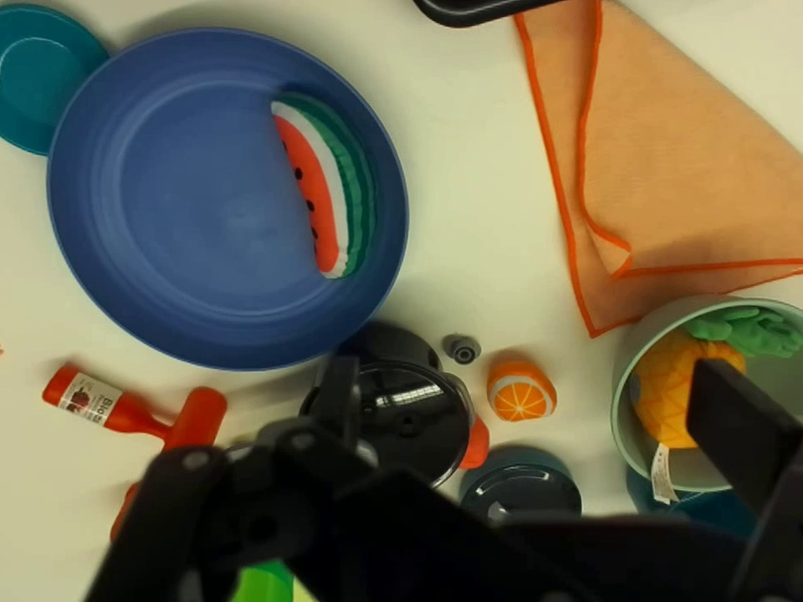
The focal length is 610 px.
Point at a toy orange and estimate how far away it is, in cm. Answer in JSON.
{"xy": [520, 387], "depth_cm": 50.6}
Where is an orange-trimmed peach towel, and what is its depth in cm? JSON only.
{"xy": [703, 211], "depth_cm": 48.3}
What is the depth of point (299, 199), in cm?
46.2
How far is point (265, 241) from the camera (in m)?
0.48
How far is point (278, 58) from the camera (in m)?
0.41
